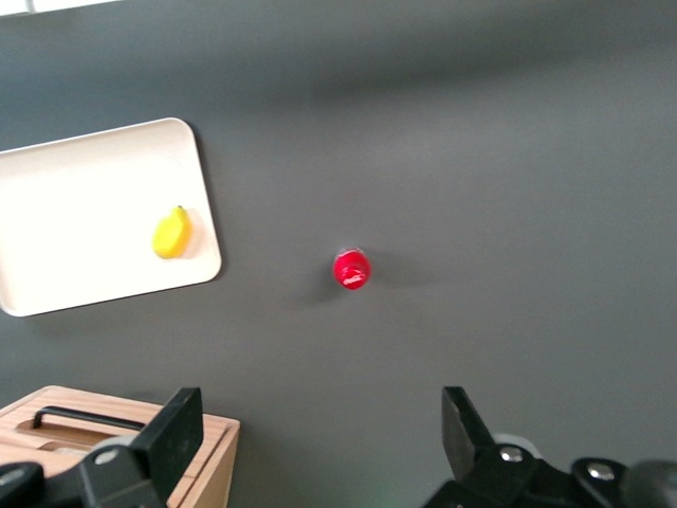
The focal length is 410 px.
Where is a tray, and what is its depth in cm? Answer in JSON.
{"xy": [85, 222], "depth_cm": 65.9}
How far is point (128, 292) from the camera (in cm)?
66.9
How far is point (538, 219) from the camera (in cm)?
66.1
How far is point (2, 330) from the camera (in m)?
0.675
